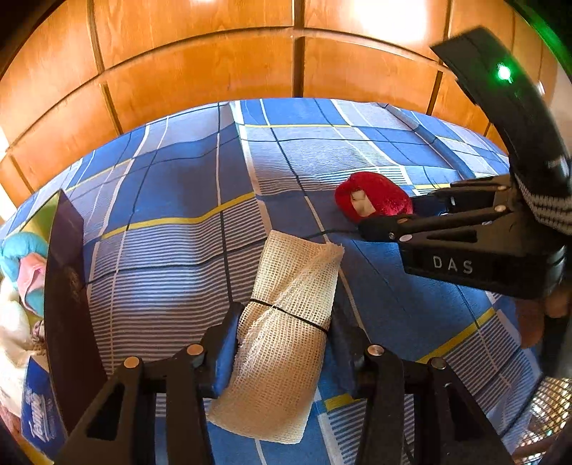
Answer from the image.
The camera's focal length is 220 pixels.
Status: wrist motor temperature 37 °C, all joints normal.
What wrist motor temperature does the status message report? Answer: 37 °C
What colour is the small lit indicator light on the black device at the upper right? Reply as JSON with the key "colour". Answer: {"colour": "green"}
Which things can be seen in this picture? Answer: Two black grippers, a banded tan bundle, a small red item, a plaid cloth, an open box of assorted things and an orange-brown panelled surface are in view.
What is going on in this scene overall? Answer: A gripper's two dark fingers reach in from the bottom edge, around a tan, paper-like bundle with a thin dark band across it. The bundle is on a blue plaid cloth, and a second black gripper on the right is at a small red item. A dark-sided box with assorted things in it stands at the left.
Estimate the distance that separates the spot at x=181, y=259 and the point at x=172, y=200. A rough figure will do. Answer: 0.07 m
